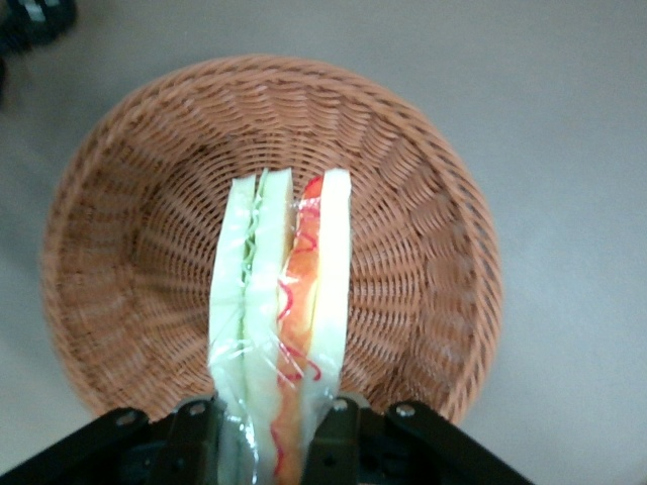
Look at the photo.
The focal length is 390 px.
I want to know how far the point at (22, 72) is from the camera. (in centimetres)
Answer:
29.4 cm.
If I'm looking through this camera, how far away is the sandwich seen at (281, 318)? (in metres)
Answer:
0.122 m.
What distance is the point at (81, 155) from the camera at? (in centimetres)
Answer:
23.7 cm.
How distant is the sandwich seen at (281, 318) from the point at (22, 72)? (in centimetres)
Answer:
31.5 cm.
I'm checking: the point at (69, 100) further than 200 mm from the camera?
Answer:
Yep.
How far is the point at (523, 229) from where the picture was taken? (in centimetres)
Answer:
28.6 cm.
